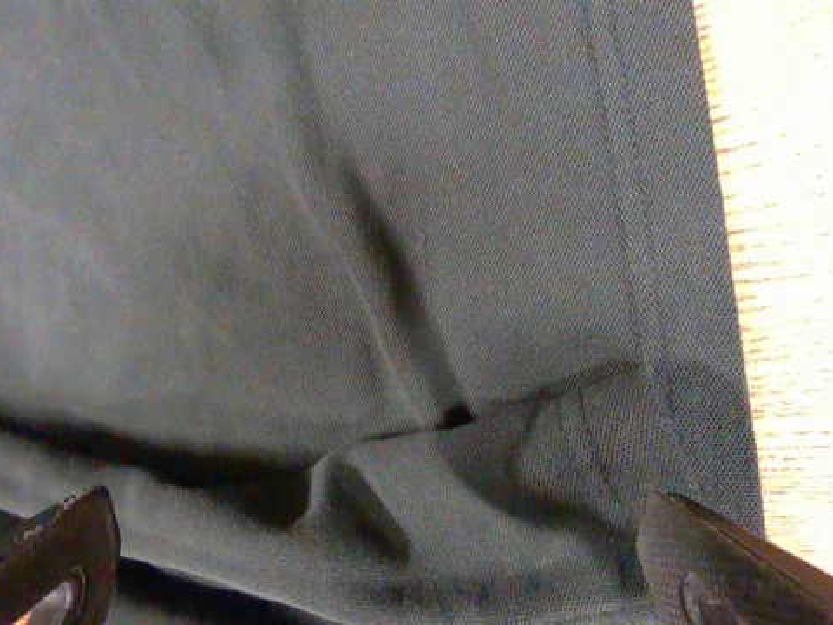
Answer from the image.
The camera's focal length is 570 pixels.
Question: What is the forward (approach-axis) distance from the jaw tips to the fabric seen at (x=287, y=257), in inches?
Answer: That'd be 3.1 inches.

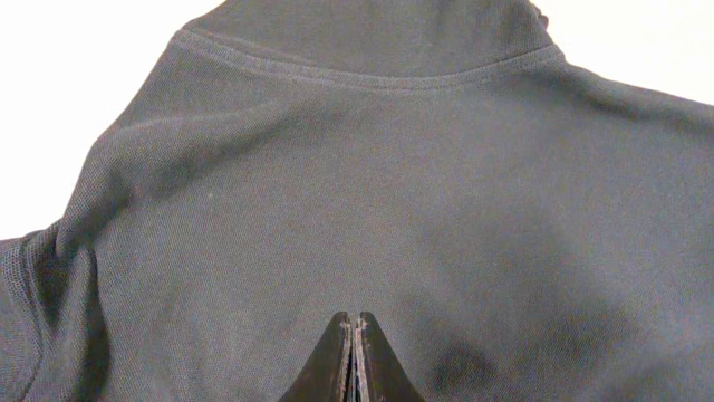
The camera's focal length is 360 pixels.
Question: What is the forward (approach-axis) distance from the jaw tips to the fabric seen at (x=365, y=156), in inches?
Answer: That'd be 4.2 inches.

